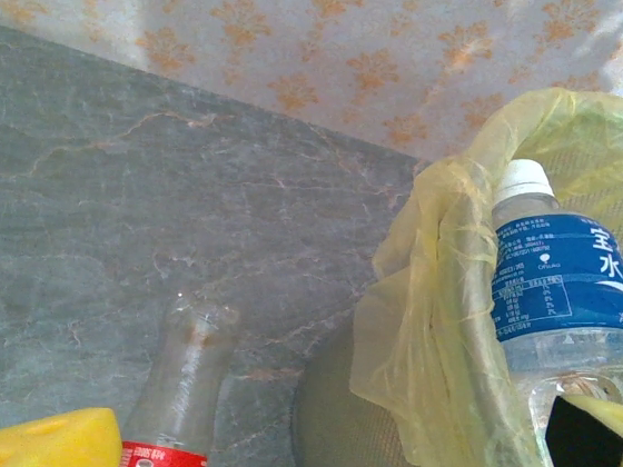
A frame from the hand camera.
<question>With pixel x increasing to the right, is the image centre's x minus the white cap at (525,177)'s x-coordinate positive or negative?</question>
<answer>negative</answer>
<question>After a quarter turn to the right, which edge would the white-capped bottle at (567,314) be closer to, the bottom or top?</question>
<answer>bottom</answer>
